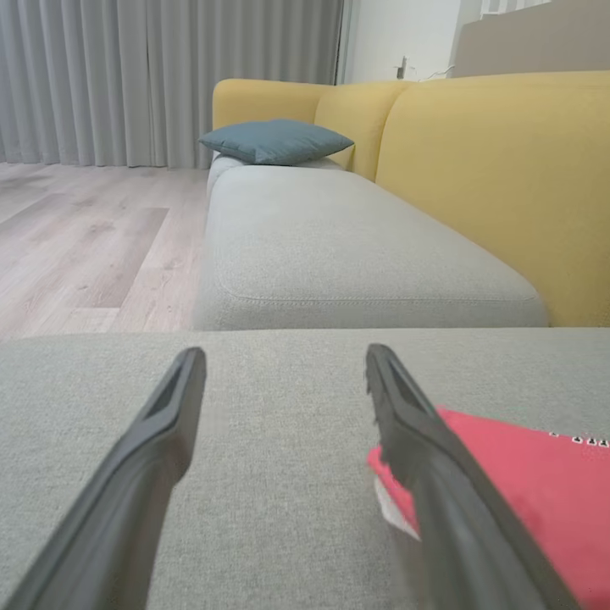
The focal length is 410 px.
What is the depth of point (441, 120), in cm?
109.9
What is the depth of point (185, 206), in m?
2.37
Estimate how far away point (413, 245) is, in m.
0.73
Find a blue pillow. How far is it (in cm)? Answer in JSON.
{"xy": [262, 142], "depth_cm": 156.2}
